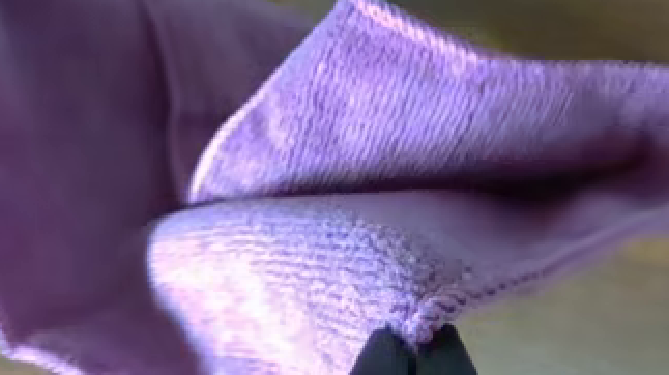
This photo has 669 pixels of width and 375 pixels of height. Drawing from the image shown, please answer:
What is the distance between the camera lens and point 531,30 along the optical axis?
365 mm

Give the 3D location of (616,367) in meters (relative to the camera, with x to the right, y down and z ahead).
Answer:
(0.126, 0.081, 0.296)

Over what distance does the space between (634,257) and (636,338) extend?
0.118 feet

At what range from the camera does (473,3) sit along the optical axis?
393mm

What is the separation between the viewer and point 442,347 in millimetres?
85

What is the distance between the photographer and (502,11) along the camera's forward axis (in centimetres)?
37.9

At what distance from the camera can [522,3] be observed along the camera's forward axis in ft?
1.221

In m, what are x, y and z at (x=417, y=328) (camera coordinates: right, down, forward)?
(0.011, 0.018, 0.089)

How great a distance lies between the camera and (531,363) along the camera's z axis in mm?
319

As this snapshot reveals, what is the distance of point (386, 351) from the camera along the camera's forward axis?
8.4 centimetres

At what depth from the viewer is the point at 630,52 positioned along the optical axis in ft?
1.070

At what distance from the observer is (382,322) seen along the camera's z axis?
96 millimetres

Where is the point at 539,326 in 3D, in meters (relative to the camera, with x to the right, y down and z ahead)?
(0.099, 0.067, 0.321)
